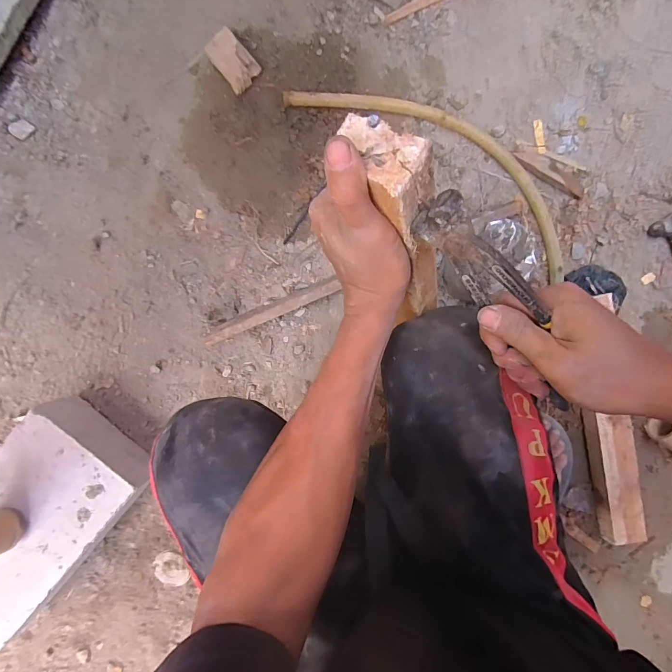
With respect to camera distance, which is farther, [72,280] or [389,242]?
[72,280]

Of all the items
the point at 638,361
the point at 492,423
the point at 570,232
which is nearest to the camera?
the point at 638,361

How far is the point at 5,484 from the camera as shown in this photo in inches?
21.28

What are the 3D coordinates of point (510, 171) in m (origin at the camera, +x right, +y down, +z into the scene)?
(0.298, -0.279, 0.620)

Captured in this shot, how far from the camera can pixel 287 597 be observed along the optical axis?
23.4cm

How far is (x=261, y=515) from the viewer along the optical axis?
0.245m

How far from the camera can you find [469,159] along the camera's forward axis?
63.2 cm

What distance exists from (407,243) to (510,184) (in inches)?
19.09

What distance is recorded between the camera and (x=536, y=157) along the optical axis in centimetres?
61.4

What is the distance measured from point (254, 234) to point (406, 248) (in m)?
0.436

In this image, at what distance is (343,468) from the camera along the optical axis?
258mm

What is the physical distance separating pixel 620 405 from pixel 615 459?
0.463 metres

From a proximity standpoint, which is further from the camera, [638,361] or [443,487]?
[443,487]

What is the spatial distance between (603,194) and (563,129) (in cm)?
13.2

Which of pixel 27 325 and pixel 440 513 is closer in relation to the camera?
pixel 440 513

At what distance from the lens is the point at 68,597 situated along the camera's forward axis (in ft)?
2.105

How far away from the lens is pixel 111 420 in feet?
2.097

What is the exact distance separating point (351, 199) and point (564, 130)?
625mm

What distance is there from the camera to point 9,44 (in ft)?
1.979

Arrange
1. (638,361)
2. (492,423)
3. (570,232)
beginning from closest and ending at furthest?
(638,361), (492,423), (570,232)

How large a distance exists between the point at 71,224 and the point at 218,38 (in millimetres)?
402

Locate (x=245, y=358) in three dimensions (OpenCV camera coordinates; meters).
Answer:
(-0.159, 0.042, 0.643)

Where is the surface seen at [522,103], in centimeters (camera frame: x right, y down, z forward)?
(32.1, -39.9, 63.0)
